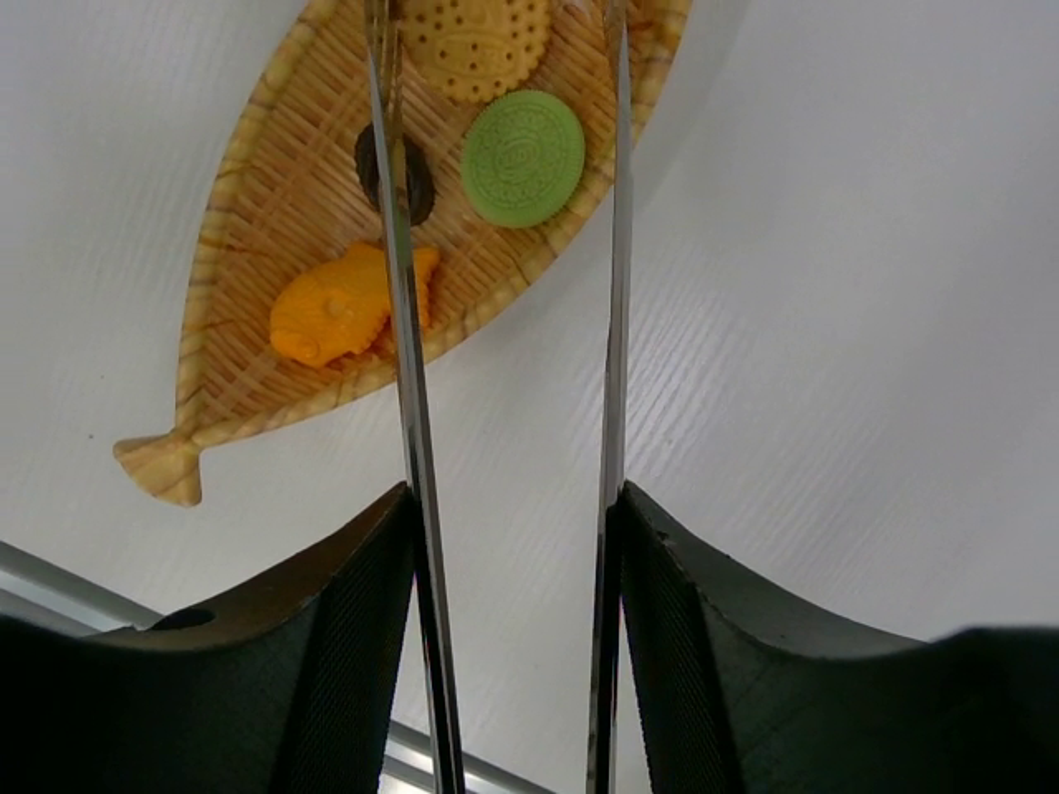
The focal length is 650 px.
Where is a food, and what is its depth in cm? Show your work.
Position in the image: (523, 148)
Opposite edges: (523, 91), (523, 227)
Span in pixels = 227 - 91 = 136 px
Physical span: about 4.2 cm
Distance = focal length * physical span / span in pixels = 650 * 4.2 / 136 = 20.1 cm
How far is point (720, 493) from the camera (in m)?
0.271
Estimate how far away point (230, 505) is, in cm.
26.9
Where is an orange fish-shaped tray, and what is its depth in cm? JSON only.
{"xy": [288, 207], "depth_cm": 22.2}
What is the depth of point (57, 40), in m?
0.220
